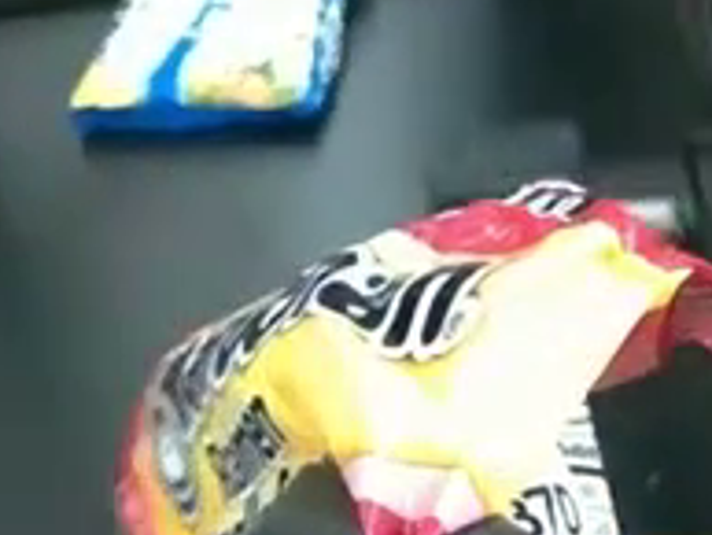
Is point (400, 23) or is point (83, 459) the farther one from the camera?

point (400, 23)

Tell which is farther away: point (138, 344) or point (359, 389).

Point (138, 344) is farther.

Can you tell how far point (710, 492) is from the camera? No need to be exact.

Roughly 37 cm from the viewpoint.

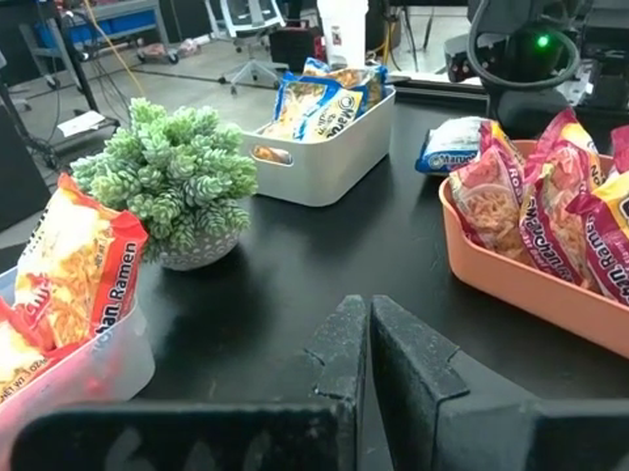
Is point (210, 76) or is point (67, 293) the farther one from the camera?

point (210, 76)

Tell which is farther away: point (41, 139) or point (291, 47).

Point (291, 47) is farther.

Can you tell how far point (47, 217) is from the camera? No need to be exact.

Roughly 30 cm from the viewpoint.

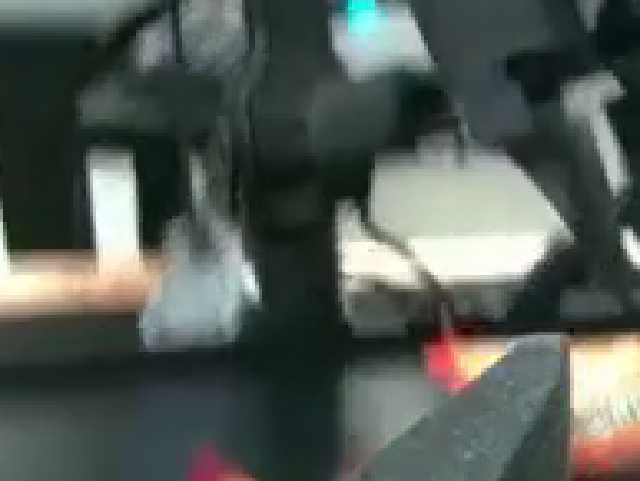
Is point (426, 124) or is point (266, 220) the farther one from the camera?

point (266, 220)

Tell which is farther away: point (402, 422) or point (94, 257).

Point (94, 257) is farther.

Can you tell how far point (184, 349) is from the camera? No need to be exact.

Roughly 66 cm from the viewpoint.

